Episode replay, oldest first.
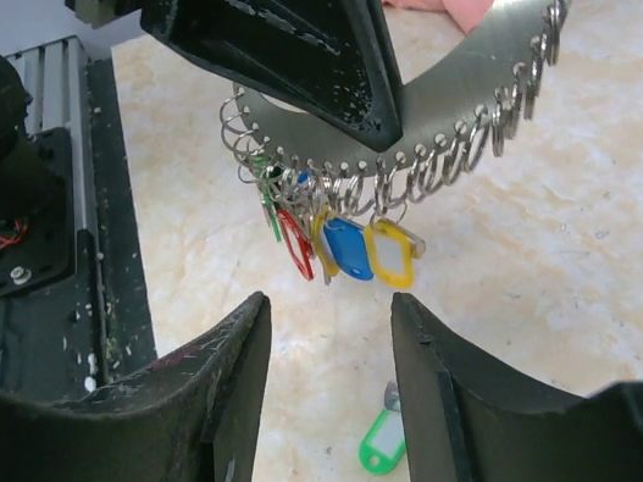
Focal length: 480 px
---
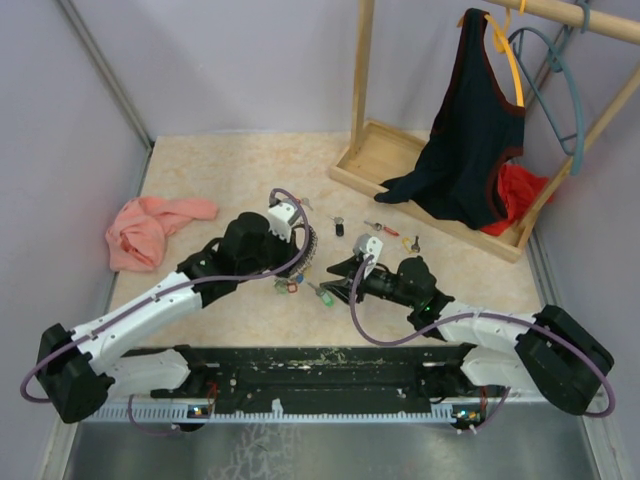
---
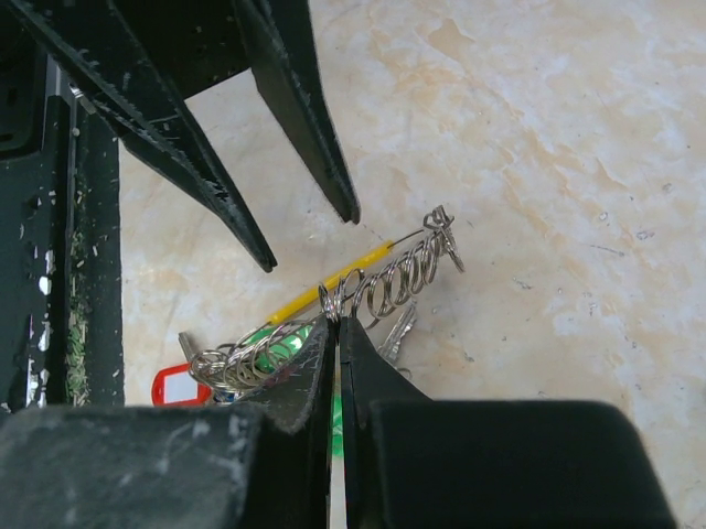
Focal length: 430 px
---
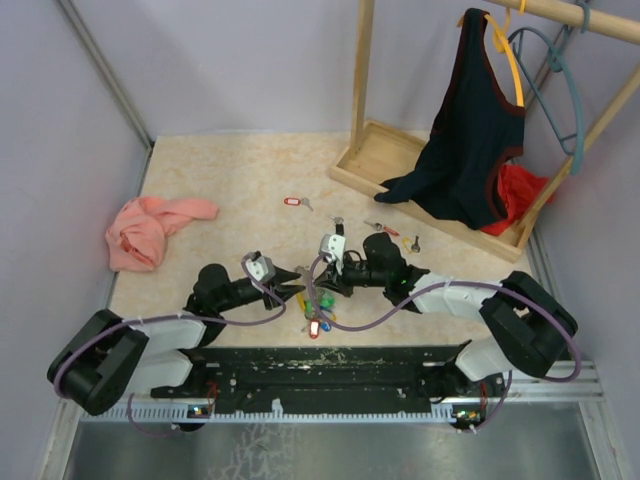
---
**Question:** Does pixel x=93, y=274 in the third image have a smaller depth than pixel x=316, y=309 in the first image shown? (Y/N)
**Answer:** Y

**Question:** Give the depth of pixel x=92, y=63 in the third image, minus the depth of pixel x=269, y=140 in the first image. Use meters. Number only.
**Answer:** -0.094

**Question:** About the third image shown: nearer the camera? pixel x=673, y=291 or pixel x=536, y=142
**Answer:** pixel x=673, y=291

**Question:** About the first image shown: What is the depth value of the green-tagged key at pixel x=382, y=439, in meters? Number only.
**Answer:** 0.264

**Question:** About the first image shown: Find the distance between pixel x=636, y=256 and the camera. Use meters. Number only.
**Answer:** 0.302

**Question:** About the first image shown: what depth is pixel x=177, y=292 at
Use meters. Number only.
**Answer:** 0.354

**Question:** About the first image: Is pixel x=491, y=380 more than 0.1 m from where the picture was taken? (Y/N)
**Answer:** N

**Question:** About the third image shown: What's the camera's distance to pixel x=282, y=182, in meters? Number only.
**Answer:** 0.275

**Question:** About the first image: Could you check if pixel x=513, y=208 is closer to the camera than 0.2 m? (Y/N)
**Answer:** N

